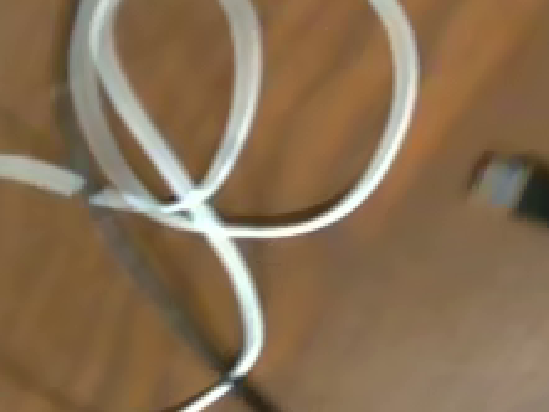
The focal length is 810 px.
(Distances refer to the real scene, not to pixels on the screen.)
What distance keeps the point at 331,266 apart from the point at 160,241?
6.1cm

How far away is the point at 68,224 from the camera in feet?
0.95

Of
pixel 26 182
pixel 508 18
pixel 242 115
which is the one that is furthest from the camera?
pixel 26 182

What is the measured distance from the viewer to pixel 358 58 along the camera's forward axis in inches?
10.06

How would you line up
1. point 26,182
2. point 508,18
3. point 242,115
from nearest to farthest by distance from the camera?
point 508,18
point 242,115
point 26,182

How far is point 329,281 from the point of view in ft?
0.87

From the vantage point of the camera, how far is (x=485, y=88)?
0.807 ft

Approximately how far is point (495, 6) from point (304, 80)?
0.205ft

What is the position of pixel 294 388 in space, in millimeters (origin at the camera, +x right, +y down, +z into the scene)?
(6, 61, 273)

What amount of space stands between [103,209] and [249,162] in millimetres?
57

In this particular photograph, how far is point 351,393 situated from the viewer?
0.879 ft

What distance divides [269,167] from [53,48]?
0.297 feet

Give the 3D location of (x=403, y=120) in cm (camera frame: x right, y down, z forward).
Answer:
(4.0, -2.7, 25.3)

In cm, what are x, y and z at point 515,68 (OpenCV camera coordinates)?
(7.2, -4.1, 24.3)

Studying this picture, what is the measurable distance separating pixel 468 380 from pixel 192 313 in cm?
9.4

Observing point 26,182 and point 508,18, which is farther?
point 26,182

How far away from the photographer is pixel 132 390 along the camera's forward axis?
0.29m

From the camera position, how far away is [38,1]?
28.5 cm

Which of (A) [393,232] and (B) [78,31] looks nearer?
(A) [393,232]

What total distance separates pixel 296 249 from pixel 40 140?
0.10 m

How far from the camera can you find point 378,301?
0.26 meters

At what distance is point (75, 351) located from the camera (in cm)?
29.6
